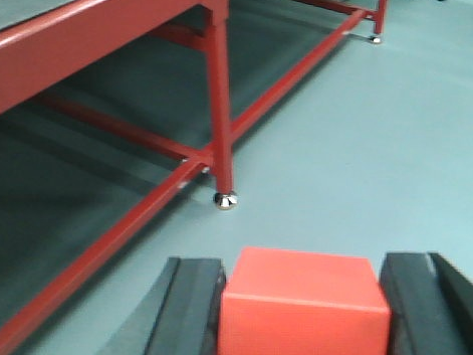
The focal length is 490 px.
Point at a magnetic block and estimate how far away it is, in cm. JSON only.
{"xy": [304, 320], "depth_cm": 9.6}
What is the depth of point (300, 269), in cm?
11.1
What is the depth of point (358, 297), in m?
0.101
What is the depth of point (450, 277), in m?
0.103
